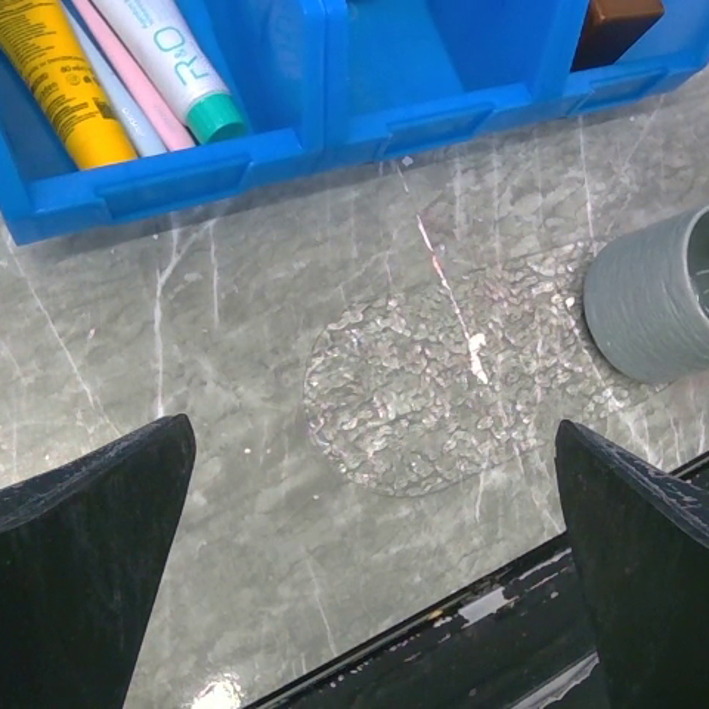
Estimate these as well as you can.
[INFO] the toothbrush at x=135, y=76 camera depth: 345 mm
[INFO] sideways offset of the toothbrush at x=135, y=76 from fingertips: left by 139 mm
